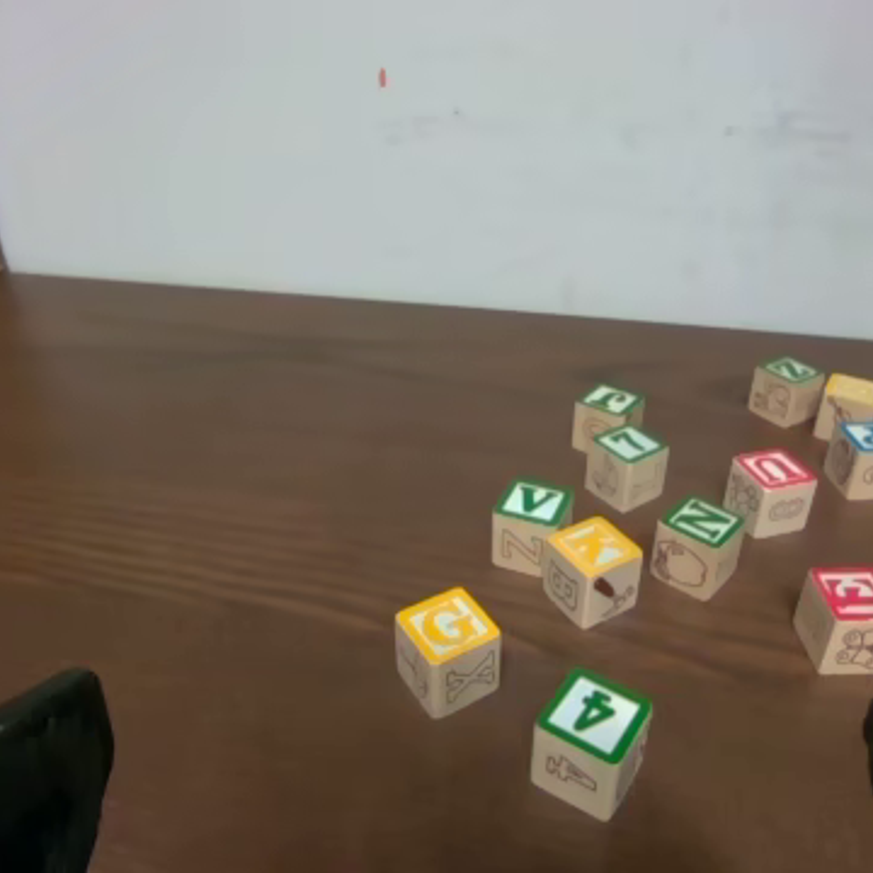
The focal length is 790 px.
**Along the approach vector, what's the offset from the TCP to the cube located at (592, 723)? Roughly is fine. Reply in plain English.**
About 12 centimetres.

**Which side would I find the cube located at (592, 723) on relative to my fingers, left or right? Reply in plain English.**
My answer: right.

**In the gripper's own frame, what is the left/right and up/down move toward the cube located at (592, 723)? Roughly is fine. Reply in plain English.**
Move the gripper 4 centimetres to the right and 12 centimetres down.

